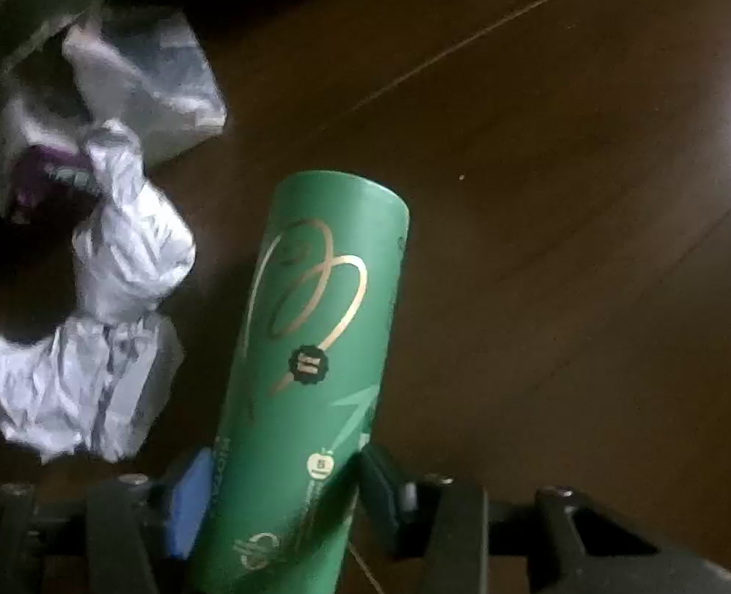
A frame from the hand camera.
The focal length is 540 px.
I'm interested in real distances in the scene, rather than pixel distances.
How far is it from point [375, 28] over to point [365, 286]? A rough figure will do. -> Point [375, 28] and point [365, 286] sit about 6 inches from each other.
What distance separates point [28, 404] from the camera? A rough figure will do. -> The distance between the lens and point [28, 404] is 7 inches.
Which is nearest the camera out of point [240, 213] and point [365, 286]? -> Between point [240, 213] and point [365, 286], the one more in the foreground is point [365, 286].
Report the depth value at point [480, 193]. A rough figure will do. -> The camera depth at point [480, 193] is 8 inches.
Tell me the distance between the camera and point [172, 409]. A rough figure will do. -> The distance between the lens and point [172, 409] is 8 inches.
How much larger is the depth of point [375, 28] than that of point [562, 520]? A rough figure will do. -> Point [375, 28] is farther from the camera than point [562, 520] by 6 inches.
